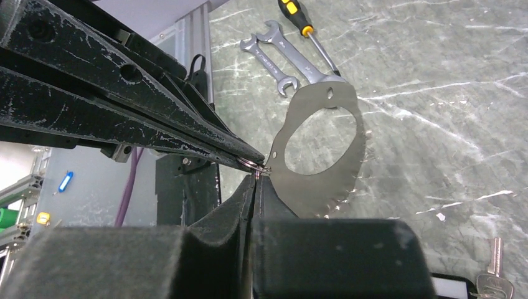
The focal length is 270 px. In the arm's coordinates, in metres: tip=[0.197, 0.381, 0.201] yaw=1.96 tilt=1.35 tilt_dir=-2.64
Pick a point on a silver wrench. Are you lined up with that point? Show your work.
Silver wrench: pixel (286, 80)
Where the gripper would land, going straight down: (339, 230)
Error right in the picture ≈ -0.053 m
Error up in the picture ≈ 0.221 m
Picture right, in the arm's axes = (cos(yaw), sin(yaw)) = (cos(1.96), sin(1.96)) = (-0.379, 0.925)
Picture up, in the arm's axes = (-sin(yaw), cos(yaw)) = (-0.925, -0.379)
Move = error right * picture right + error up * picture up = -0.053 * (-0.379, 0.925) + 0.221 * (-0.925, -0.379) = (-0.184, -0.133) m
Goal = tip + move = (0.197, 0.381) + (-0.184, -0.133) = (0.013, 0.248) m
Length of the move = sqrt((-0.184)^2 + (-0.133)^2) = 0.227 m
Lined up (within 0.02 m)? 0.227 >= 0.02, so no
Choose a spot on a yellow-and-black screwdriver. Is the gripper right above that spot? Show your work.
Yellow-and-black screwdriver: pixel (290, 15)
Where the gripper would land, going straight down: (339, 230)
Error right in the picture ≈ -0.036 m
Error up in the picture ≈ 0.335 m
Picture right, in the arm's axes = (cos(yaw), sin(yaw)) = (cos(1.96), sin(1.96)) = (-0.379, 0.925)
Picture up, in the arm's axes = (-sin(yaw), cos(yaw)) = (-0.925, -0.379)
Move = error right * picture right + error up * picture up = -0.036 * (-0.379, 0.925) + 0.335 * (-0.925, -0.379) = (-0.296, -0.160) m
Goal = tip + move = (0.197, 0.381) + (-0.296, -0.160) = (-0.099, 0.221) m
Length of the move = sqrt((-0.296)^2 + (-0.160)^2) = 0.336 m
Lined up (within 0.02 m)? 0.336 >= 0.02, so no
